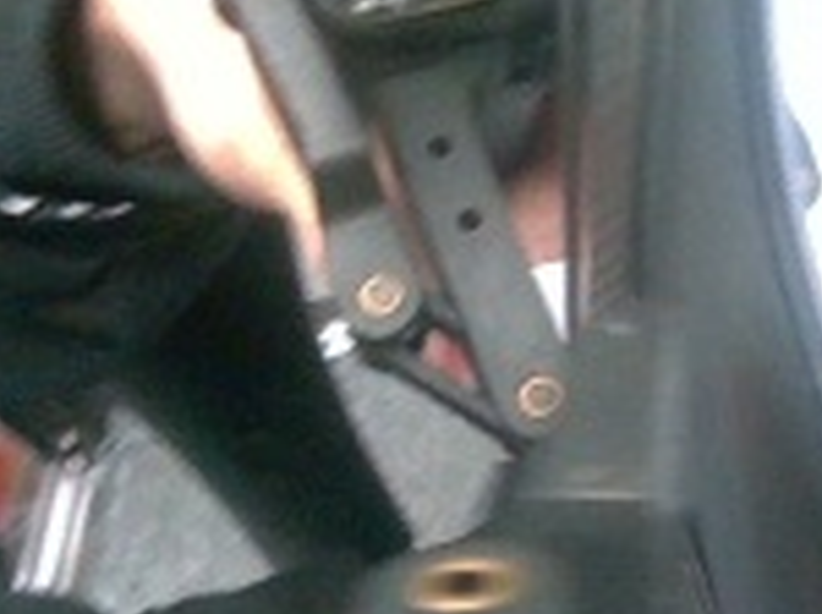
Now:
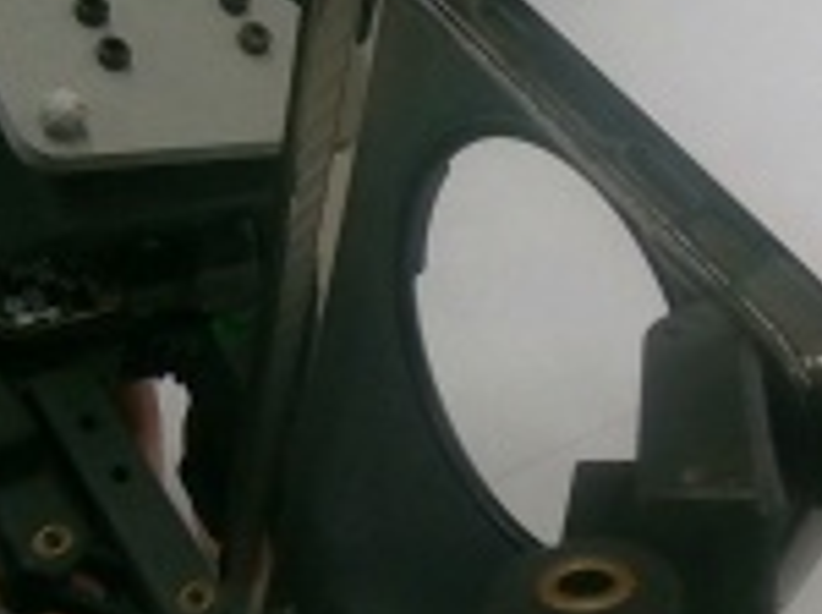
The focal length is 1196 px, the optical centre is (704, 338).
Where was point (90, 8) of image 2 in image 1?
out of view
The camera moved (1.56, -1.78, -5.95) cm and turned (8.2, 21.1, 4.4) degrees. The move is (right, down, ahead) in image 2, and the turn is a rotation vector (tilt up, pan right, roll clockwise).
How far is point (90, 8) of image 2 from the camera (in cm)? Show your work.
Match in image 1: out of view, so can't triangulate
Depth ≈ 16.4 cm
